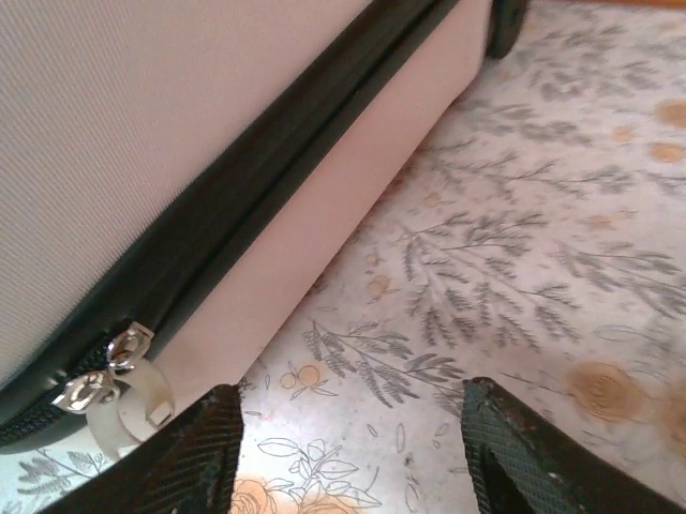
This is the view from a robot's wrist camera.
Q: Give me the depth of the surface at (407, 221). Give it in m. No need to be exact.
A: 0.26 m
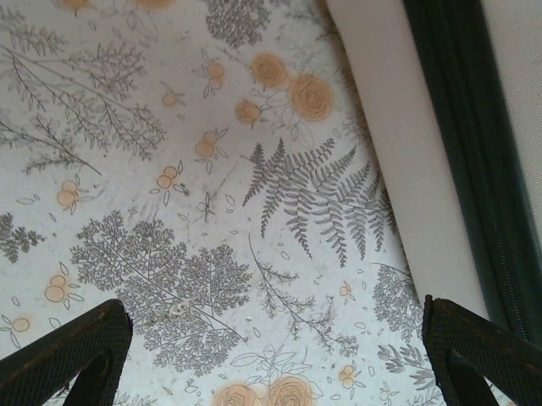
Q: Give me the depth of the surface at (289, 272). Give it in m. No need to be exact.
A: 0.25 m
